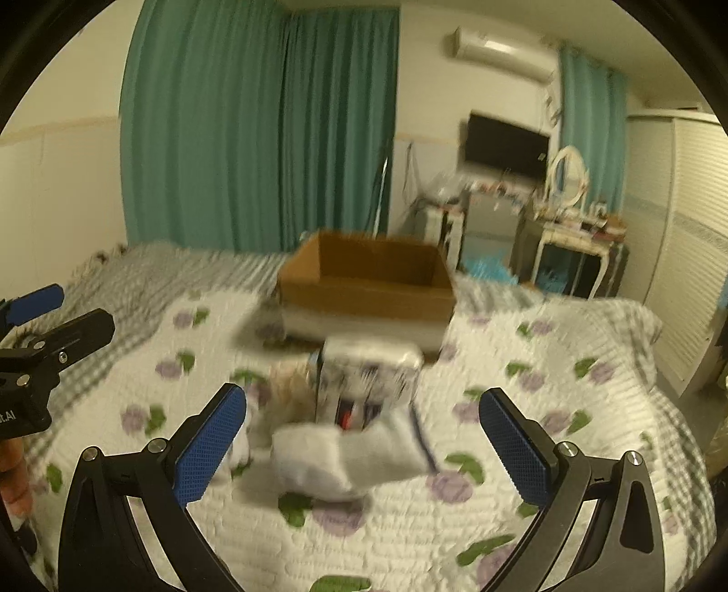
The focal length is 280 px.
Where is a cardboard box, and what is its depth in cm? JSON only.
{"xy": [403, 278], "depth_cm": 49.8}
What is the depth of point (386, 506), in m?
0.202
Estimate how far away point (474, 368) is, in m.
0.373
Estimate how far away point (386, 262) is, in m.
0.488
